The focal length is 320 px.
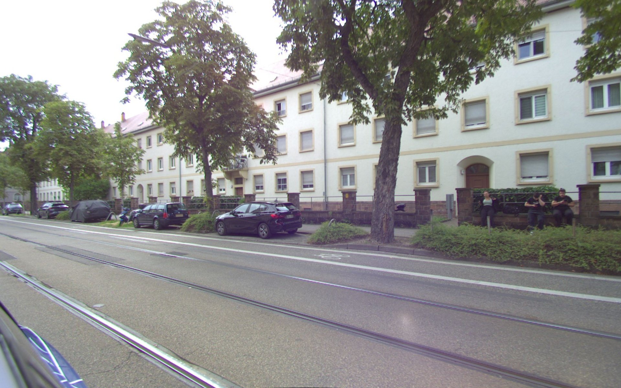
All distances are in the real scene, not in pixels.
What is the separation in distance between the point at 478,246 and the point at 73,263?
10181mm

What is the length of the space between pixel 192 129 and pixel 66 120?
1930cm

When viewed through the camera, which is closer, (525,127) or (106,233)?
(525,127)

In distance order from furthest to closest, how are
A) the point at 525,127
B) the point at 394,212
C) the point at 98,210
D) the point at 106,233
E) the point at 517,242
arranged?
the point at 98,210 → the point at 106,233 → the point at 525,127 → the point at 394,212 → the point at 517,242

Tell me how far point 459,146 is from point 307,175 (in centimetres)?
1099

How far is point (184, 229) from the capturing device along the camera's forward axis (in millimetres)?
16181

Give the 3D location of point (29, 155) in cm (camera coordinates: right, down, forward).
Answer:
(-2815, -373, 3296)

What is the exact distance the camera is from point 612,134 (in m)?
14.2

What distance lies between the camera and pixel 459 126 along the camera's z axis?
1807cm

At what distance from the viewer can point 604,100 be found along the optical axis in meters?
14.7

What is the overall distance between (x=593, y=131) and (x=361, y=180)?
39.2 feet

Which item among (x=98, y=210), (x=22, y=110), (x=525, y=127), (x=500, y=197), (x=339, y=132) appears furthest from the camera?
(x=22, y=110)

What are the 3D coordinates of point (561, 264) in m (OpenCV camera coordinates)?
(5.26, 1.42, 6.63)

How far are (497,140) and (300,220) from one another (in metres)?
11.6

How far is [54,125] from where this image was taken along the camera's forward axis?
2775 centimetres

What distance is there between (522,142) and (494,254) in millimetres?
11625

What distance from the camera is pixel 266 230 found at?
12.3 metres

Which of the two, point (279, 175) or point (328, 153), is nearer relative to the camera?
point (328, 153)

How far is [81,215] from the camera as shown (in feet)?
81.0

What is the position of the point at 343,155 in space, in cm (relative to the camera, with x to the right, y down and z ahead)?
(269, -260, 2281)

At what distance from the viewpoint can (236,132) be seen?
15.3 meters

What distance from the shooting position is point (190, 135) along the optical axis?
1872 centimetres

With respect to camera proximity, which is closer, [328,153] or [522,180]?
[522,180]
